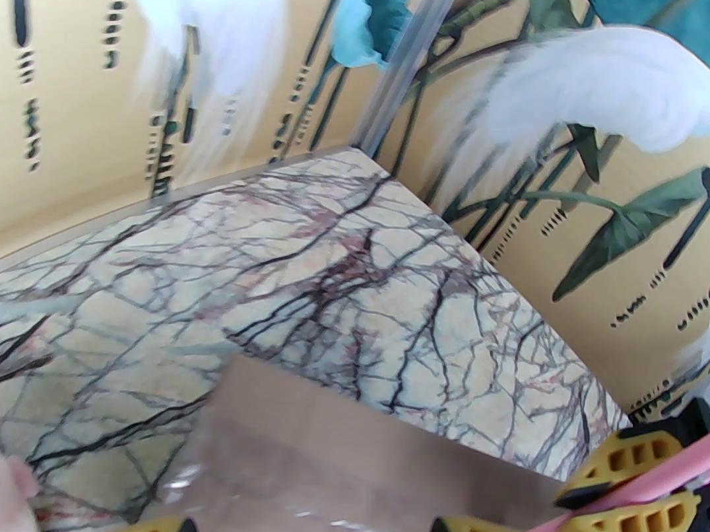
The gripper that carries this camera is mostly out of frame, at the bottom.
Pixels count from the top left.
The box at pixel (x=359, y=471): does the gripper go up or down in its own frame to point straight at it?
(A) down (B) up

A

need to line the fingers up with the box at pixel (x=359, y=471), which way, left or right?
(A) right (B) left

A

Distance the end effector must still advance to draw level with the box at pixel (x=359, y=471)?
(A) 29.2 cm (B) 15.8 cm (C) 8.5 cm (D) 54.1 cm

C

